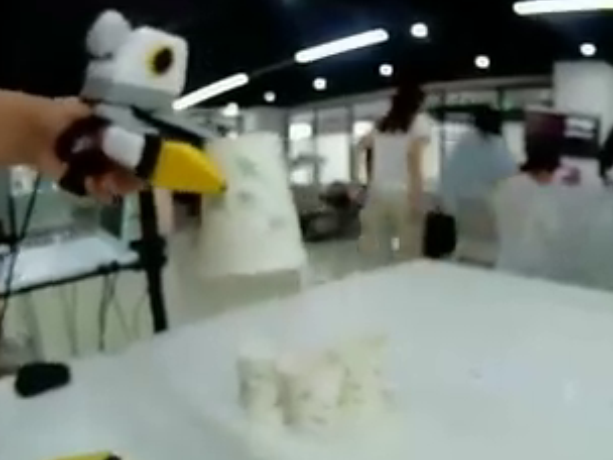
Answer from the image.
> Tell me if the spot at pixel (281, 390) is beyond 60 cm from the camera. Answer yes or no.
No
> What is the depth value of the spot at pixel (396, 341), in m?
0.669 m
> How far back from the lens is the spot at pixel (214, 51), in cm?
490.8 cm
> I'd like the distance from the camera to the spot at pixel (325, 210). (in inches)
218.5 in
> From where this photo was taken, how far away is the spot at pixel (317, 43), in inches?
189.5 in
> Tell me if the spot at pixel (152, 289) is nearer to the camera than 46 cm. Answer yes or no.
No
